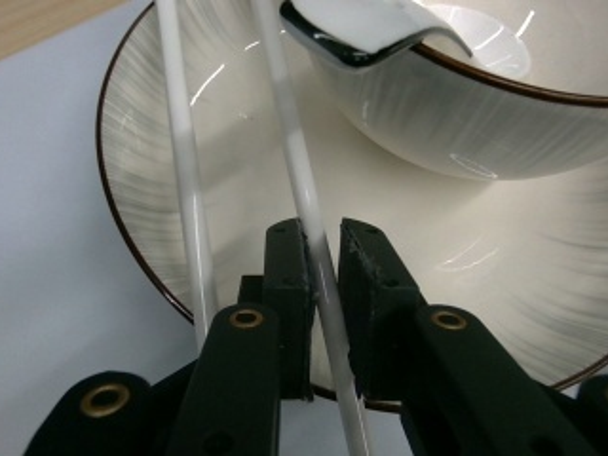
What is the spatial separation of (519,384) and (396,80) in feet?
0.21

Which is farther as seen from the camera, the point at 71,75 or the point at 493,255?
the point at 71,75

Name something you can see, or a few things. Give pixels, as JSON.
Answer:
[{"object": "plate", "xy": [170, 133]}]

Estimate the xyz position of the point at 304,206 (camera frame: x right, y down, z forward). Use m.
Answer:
(0.000, -0.005, 0.102)

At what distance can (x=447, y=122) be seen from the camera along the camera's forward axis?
9.3cm

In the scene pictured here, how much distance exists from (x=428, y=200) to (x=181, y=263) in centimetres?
8.8

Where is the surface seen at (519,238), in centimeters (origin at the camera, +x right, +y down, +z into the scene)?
(7.2, 0.4, 14.2)

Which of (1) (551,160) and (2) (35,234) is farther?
(2) (35,234)

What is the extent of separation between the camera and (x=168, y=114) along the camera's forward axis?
14.2 centimetres

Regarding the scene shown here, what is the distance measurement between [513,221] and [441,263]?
0.103ft

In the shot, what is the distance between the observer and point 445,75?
8.2 centimetres

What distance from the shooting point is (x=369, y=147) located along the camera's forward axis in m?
0.15

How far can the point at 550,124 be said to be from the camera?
0.09 meters

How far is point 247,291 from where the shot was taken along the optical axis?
8.7cm

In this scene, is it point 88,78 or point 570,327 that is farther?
point 88,78

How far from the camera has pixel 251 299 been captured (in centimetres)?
8.5

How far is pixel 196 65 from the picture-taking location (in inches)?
5.98
